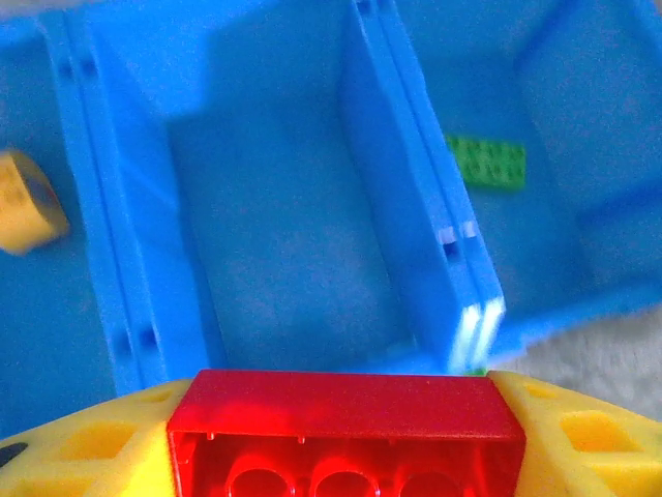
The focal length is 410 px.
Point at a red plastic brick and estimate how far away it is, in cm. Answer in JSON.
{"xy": [347, 414], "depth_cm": 7.0}
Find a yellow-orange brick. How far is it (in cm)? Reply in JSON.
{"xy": [26, 202], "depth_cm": 25.2}
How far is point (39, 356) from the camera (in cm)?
27.2
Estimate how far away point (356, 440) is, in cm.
6.7
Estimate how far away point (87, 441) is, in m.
0.070
